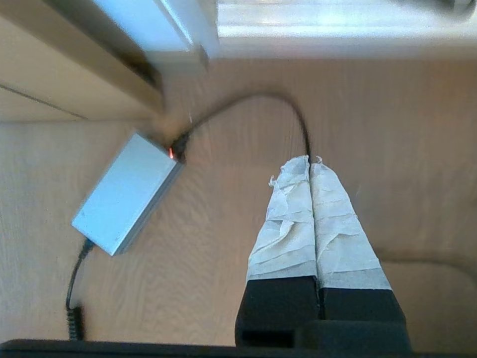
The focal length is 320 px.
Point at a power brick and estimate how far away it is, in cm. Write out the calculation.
Position in the image: (126, 194)
Endpoints: (94, 242), (161, 147)
Apparent size = sqrt((161 - 94)**2 + (242 - 147)**2) = 116 px
True size ~ 21.6 cm
Depth = focal length * true size / apparent size = 320 * 21.6 / 116 = 59.6 cm
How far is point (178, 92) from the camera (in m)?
0.656
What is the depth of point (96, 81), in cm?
44.8
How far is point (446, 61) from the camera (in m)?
0.629
